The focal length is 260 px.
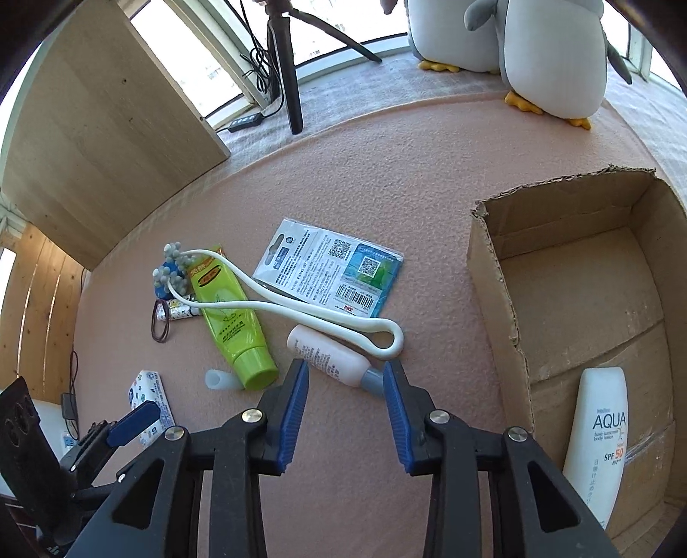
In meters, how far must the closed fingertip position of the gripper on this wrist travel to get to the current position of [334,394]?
0.044

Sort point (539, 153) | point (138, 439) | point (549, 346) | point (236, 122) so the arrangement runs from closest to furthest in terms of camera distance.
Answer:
point (549, 346)
point (539, 153)
point (138, 439)
point (236, 122)

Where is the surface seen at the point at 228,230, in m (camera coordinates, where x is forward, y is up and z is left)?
(0.251, 0.070, 0.121)

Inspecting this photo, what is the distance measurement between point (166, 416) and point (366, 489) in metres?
0.199

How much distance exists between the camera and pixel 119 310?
1.034ft

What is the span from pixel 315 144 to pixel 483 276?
223mm

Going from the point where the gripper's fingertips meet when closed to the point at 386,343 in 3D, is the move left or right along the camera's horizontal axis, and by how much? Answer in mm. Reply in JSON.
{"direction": "right", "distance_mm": 25}

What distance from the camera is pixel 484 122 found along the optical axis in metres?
0.186

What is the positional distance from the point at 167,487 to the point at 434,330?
0.153 m

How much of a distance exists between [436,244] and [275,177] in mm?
181

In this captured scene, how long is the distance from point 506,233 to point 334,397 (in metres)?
0.144

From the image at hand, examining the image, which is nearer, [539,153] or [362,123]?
[539,153]

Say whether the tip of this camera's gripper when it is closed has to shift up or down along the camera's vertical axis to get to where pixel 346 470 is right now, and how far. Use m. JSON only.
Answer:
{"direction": "down", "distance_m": 0.075}

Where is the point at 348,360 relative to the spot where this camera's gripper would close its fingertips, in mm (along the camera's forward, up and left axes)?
(20, 0, -1)

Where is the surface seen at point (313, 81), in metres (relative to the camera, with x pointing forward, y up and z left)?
(0.313, 0.342, 0.049)

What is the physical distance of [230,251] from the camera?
23.9 centimetres

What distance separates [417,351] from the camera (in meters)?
0.154

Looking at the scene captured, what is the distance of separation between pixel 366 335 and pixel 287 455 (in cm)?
10.4

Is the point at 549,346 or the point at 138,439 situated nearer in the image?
the point at 549,346

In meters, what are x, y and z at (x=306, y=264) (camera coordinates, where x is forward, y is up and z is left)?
(0.191, 0.025, 0.028)

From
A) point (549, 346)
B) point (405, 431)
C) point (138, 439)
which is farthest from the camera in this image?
point (138, 439)

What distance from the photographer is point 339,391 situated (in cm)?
16.4

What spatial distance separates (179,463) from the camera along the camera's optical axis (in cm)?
5.3

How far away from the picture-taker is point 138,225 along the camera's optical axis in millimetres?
377

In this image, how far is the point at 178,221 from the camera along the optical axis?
1.004ft

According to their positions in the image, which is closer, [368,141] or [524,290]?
[524,290]

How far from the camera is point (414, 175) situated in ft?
0.634
